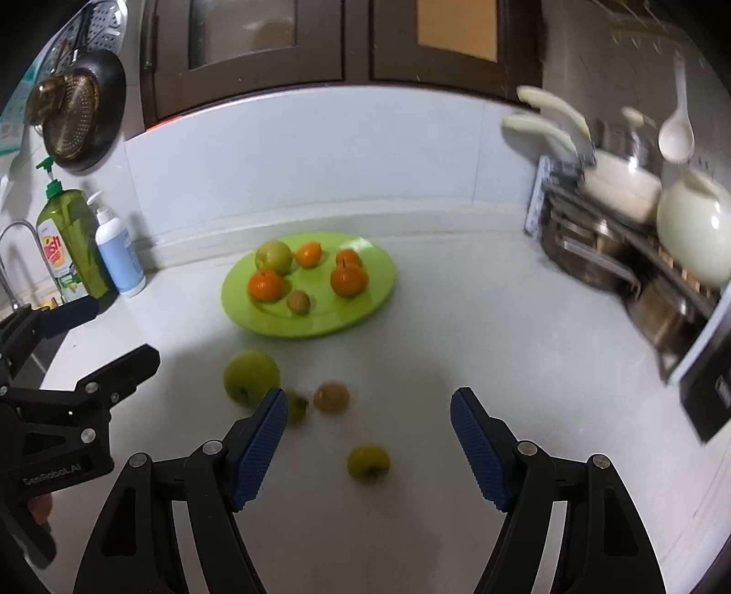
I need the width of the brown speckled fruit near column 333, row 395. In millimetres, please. My estimate is 29 millimetres.
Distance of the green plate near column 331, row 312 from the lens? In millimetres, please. Roughly 305 millimetres.
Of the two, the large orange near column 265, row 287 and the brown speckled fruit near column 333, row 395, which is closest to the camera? That's the brown speckled fruit.
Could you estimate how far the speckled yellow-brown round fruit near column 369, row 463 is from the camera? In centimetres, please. Close to 16.9 centimetres.
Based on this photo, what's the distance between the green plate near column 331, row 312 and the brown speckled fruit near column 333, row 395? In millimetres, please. About 114 millimetres, straight-line.
